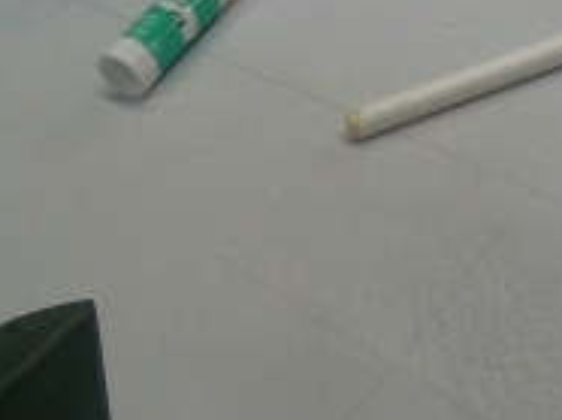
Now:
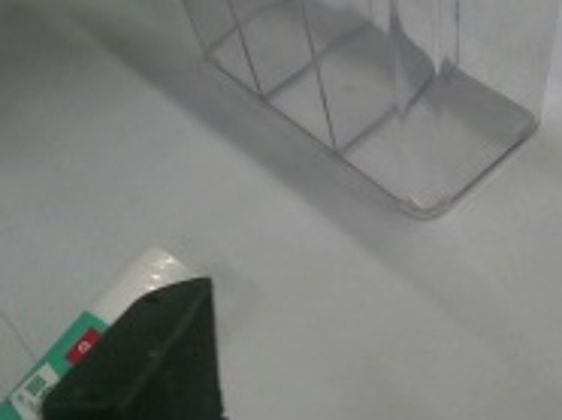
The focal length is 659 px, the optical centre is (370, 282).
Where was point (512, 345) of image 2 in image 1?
out of view
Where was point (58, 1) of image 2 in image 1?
out of view
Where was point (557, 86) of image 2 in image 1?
out of view
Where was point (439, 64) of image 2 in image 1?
out of view
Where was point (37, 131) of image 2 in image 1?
out of view
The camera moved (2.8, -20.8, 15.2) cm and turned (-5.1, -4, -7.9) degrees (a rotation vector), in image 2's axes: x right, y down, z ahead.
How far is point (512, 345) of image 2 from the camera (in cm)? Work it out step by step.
Match in image 1: out of view, so can't triangulate
Depth ~ 18.3 cm
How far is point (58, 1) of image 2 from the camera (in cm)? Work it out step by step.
Match in image 1: out of view, so can't triangulate
Depth ~ 29.2 cm
